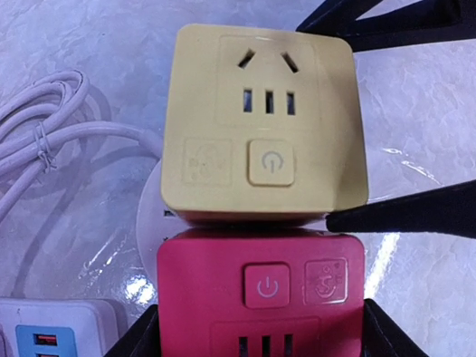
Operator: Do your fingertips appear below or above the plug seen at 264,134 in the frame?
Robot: Below.
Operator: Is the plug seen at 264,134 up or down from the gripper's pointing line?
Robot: Up.
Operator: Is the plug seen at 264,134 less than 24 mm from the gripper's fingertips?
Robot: No.
